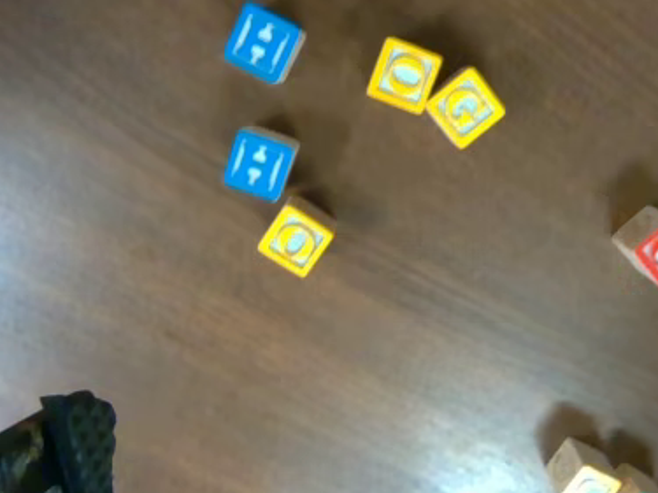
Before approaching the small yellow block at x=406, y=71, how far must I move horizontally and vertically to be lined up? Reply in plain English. Roughly 0.6 centimeters right and 1.3 centimeters up.
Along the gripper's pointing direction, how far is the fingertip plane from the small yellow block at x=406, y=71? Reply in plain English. Approx. 22.0 centimeters.
